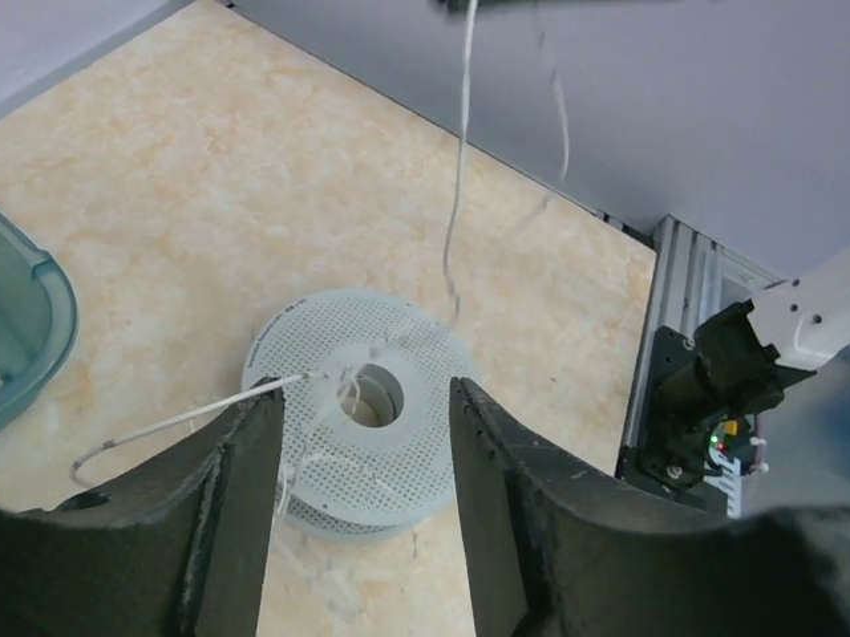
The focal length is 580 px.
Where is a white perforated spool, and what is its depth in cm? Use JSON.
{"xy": [373, 483], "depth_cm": 41.0}
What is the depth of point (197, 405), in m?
0.472
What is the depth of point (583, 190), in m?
0.832
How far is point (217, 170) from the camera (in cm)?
61.5
